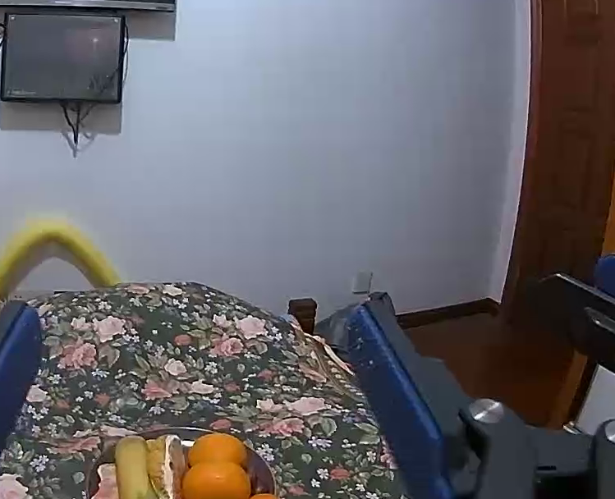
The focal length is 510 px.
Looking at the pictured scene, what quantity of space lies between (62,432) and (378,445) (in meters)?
0.410

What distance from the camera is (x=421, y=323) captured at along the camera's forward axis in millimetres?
2415

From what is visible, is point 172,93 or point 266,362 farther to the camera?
point 172,93

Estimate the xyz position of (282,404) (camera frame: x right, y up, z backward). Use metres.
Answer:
(-0.029, -0.221, -0.701)

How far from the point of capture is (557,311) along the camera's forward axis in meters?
0.148

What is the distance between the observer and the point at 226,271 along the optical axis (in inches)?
73.55

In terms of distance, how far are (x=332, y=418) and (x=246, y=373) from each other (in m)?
0.192

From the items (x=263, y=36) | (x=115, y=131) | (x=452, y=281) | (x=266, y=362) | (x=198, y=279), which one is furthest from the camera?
(x=452, y=281)

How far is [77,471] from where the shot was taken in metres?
0.465

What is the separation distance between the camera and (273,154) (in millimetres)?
1815

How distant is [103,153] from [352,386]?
1164mm

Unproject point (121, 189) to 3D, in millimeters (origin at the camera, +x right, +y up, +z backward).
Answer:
(-620, 195, -1606)

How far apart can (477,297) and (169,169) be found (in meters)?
1.735

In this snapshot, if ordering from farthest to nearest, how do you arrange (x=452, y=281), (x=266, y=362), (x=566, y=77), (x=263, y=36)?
(x=452, y=281) > (x=566, y=77) > (x=263, y=36) > (x=266, y=362)

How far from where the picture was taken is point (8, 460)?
452 millimetres

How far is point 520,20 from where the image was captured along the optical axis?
2.176 meters

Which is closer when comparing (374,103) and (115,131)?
(115,131)

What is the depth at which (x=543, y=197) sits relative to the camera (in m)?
2.229

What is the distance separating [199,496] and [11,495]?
0.623 ft

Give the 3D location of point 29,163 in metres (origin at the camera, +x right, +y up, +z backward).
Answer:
(-0.892, 0.265, -1.441)

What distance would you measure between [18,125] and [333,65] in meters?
1.161

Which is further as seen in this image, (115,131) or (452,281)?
(452,281)

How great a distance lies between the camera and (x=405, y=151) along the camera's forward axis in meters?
2.080
